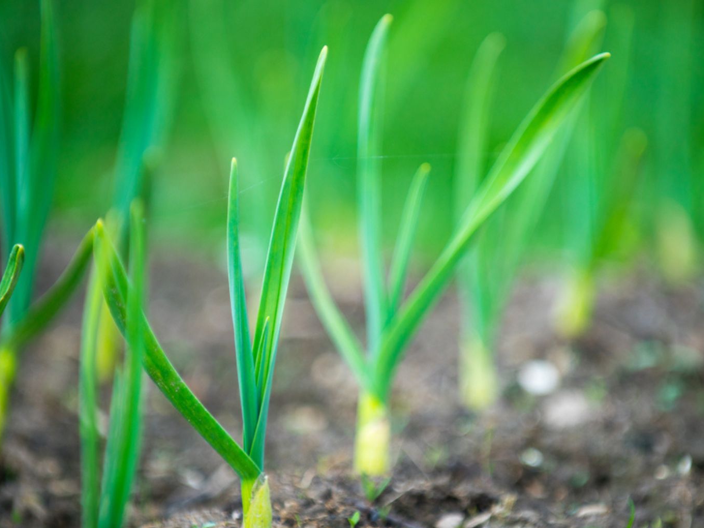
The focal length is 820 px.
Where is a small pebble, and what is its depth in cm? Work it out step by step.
Position in the image: (567, 410)
Opposite edges: (542, 416), (589, 405)
Apparent span = √((589 - 542)² + (416 - 405)²) = 48 px
Actual span ≈ 2.4 cm
Depth = focal length × actual span / apparent span = 820 × 2.4 / 48 = 41.0 cm
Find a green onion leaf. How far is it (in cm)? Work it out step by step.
Position in the image: (282, 255)
Opposite edges: (259, 466), (325, 46)
Apparent span = √((325 - 259)² + (466 - 46)²) = 425 px
Actual span ≈ 13.9 cm
Depth = focal length × actual span / apparent span = 820 × 13.9 / 425 = 26.8 cm
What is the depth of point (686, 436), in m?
0.389
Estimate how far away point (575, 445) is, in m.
0.383
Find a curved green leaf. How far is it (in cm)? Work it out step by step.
Position in the image: (488, 202)
Opposite edges: (379, 391), (600, 54)
Apparent span = √((600 - 379)² + (391 - 54)²) = 403 px
Actual span ≈ 14.4 cm
Depth = focal length × actual span / apparent span = 820 × 14.4 / 403 = 29.3 cm
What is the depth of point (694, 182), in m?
0.506
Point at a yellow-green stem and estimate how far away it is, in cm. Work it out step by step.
Position in the image: (371, 436)
Opposite edges: (371, 393), (371, 476)
Apparent span = 476 - 393 = 83 px
Actual span ≈ 3.4 cm
Depth = focal length × actual span / apparent span = 820 × 3.4 / 83 = 33.6 cm
